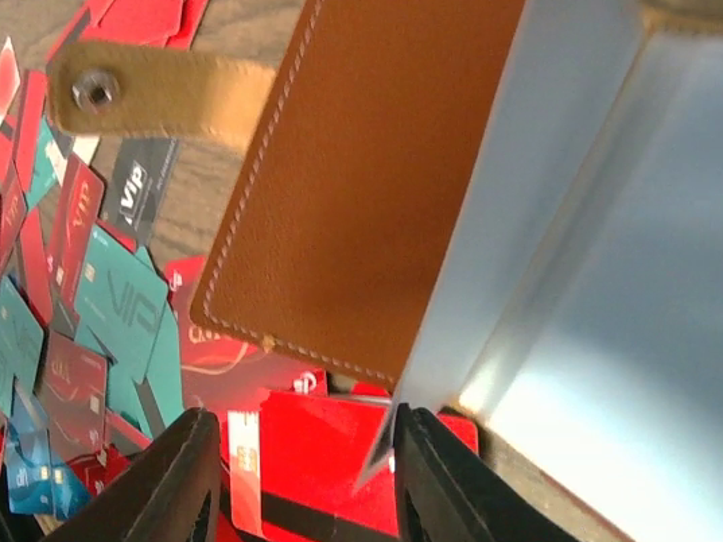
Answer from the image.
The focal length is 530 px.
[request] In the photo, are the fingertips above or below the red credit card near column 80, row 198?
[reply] In the photo, the fingertips are below the red credit card near column 80, row 198.
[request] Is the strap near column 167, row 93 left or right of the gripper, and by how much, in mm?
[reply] The side-to-side move that centers the gripper on the strap near column 167, row 93 is 33 mm left.
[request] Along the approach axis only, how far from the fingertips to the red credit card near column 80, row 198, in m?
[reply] The fingertips would draw even with the red credit card near column 80, row 198 after a forward move of 0.225 m.
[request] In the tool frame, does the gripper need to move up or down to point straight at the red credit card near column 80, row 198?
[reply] In the gripper's own frame, the vertical direction toward the red credit card near column 80, row 198 is down.
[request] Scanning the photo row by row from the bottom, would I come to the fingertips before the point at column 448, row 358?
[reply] Yes.
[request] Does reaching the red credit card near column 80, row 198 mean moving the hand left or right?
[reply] The side of the gripper that the red credit card near column 80, row 198 is on is the left.
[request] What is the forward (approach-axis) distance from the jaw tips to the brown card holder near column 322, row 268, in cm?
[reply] The gripper's remaining advance to be level with the brown card holder near column 322, row 268 is 3.7 cm.
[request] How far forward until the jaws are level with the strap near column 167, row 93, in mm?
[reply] In the pointing direction, the distance still to close between the jaws and the strap near column 167, row 93 is 55 mm.
